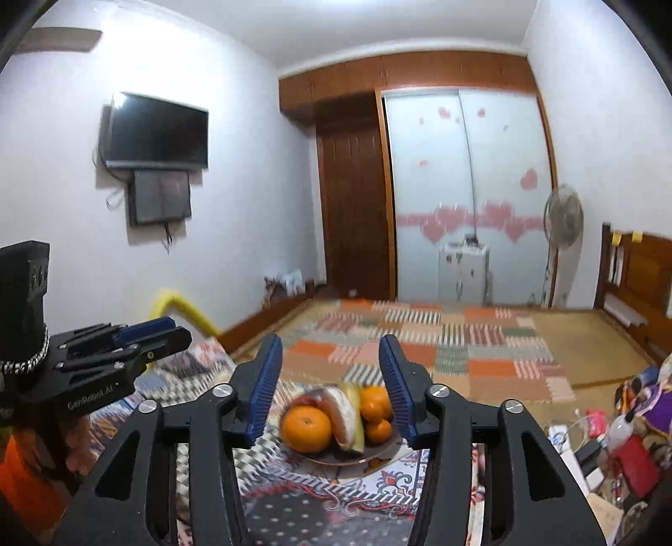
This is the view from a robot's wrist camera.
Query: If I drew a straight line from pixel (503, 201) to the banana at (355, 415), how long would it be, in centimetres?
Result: 213.4 cm
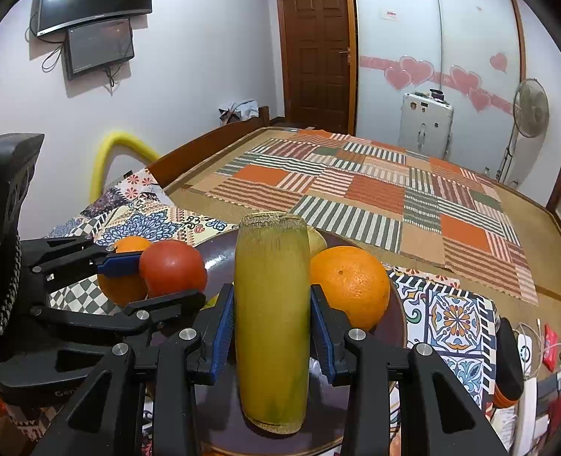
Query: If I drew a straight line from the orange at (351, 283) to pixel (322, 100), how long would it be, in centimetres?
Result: 266.7 cm
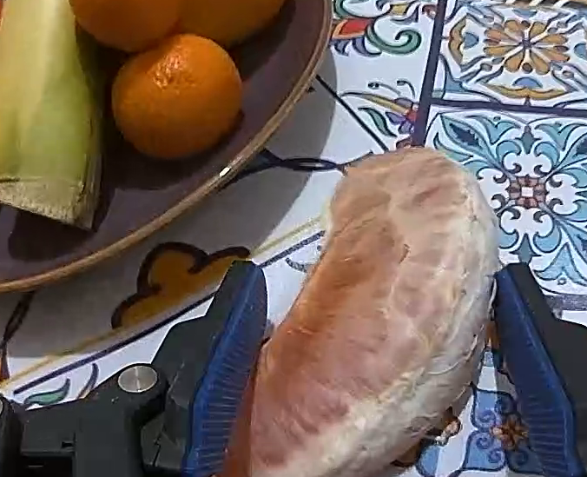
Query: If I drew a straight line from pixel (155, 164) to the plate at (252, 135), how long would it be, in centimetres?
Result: 3.4 cm
